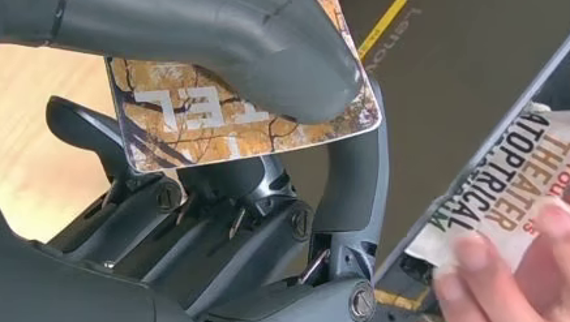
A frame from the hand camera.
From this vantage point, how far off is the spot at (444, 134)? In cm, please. Somewhere near 28.5cm.
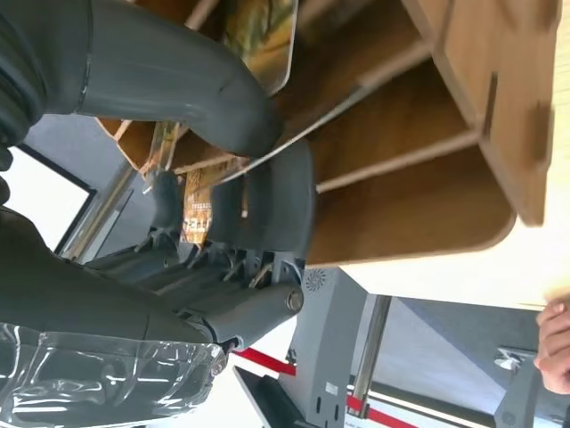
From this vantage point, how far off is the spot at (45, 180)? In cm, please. Somewhere near 201.9cm.
